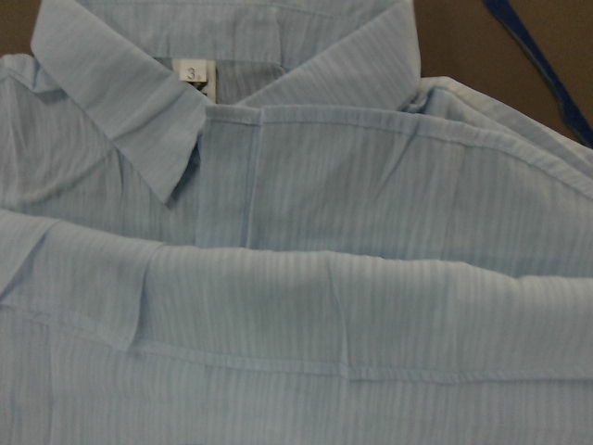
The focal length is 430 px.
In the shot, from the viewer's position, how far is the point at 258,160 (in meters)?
0.235

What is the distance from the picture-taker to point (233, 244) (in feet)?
0.801

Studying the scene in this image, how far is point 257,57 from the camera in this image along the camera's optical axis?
230 millimetres

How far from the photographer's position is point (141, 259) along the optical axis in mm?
245

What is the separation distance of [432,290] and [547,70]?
12.3cm

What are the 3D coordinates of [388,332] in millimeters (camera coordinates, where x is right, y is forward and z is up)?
(49, 231, -60)

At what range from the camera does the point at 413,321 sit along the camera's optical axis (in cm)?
22.8

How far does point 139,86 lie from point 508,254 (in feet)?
0.722

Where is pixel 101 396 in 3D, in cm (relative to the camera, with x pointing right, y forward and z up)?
(-12.1, 26.3, -10.8)

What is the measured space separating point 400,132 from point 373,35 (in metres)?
0.051

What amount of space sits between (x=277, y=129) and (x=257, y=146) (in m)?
0.015

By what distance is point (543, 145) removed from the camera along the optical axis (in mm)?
213

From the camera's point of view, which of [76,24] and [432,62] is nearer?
[432,62]

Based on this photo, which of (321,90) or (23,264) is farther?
(23,264)

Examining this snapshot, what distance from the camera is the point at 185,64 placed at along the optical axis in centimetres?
23.7

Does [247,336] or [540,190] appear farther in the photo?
[247,336]

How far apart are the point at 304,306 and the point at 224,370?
6.3cm

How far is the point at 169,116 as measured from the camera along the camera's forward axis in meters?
0.241

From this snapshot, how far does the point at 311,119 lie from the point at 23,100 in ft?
0.565

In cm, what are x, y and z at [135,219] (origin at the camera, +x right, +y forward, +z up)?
(-9.4, 24.9, 0.1)

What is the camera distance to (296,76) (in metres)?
0.228
